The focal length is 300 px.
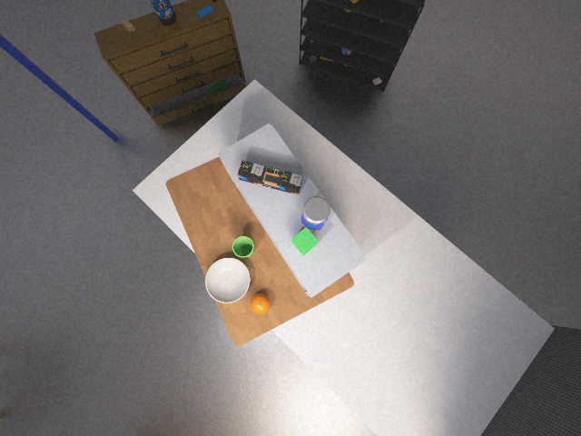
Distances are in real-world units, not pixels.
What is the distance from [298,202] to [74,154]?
1.933m

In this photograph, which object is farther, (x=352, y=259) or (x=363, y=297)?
(x=363, y=297)

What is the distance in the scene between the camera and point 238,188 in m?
1.044

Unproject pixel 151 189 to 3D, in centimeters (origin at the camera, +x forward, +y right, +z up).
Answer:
(106.4, -49.5, 10.1)

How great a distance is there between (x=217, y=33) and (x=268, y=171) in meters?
1.297

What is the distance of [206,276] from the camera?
95.0cm

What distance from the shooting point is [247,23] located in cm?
226.7

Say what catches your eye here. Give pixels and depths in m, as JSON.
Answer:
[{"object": "block", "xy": [304, 241], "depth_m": 0.764}, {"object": "box", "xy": [270, 177], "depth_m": 0.816}, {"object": "cup", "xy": [243, 246], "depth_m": 1.011}, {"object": "can", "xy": [315, 213], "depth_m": 0.706}]

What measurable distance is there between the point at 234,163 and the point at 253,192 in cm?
10.3

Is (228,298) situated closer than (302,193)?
No

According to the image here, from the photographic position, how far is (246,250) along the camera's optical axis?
1008 millimetres

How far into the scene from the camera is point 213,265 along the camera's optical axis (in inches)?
37.89

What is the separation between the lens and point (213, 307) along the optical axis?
5.903ft

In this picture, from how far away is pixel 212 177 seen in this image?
1071mm

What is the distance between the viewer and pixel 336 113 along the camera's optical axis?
209.1 centimetres

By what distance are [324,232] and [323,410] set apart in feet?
4.400

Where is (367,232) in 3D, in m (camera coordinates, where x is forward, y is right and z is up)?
(1.027, 0.263, -0.051)

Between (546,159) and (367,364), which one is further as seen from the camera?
(546,159)
